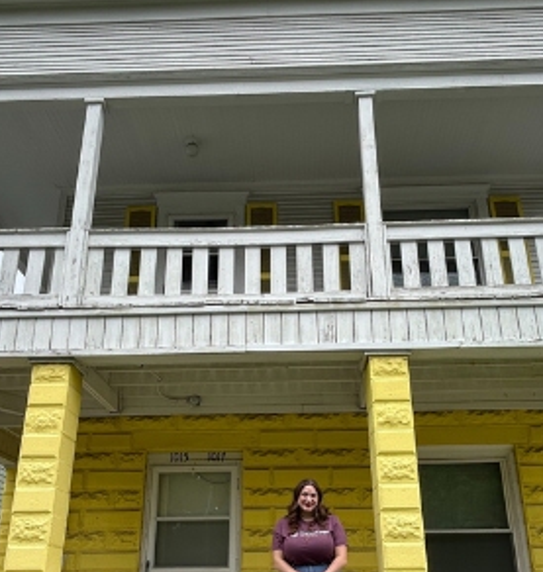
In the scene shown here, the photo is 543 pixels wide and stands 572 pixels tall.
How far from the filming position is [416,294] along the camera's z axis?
5731 millimetres

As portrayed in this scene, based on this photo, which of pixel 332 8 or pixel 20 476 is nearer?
pixel 20 476

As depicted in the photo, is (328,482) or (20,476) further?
(328,482)

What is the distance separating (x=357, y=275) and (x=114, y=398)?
3242mm

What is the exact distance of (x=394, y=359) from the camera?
5.46 metres

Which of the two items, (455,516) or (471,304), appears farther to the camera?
(455,516)

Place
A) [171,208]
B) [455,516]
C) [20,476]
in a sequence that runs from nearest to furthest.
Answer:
[20,476], [455,516], [171,208]

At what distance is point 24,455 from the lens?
5.12 m

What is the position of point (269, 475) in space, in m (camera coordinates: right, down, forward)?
(-0.02, 2.32, 7.20)

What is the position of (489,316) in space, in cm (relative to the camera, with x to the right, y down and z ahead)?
(199, 30, 559)

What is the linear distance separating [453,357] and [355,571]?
2.87 m

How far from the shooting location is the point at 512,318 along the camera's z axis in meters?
5.58

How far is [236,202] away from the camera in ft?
28.2

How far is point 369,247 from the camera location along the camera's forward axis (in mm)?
5971

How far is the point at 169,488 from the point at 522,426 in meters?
4.43

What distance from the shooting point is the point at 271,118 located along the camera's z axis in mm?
7622

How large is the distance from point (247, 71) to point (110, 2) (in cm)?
181

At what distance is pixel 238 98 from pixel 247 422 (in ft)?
12.2

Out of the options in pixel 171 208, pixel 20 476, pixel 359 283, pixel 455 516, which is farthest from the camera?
pixel 171 208

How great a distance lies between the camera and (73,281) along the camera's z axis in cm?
598

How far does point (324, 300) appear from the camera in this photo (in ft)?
18.6

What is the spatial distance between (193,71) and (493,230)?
3.51 m

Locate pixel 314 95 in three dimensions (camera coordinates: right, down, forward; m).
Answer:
(0.47, -1.98, 6.90)
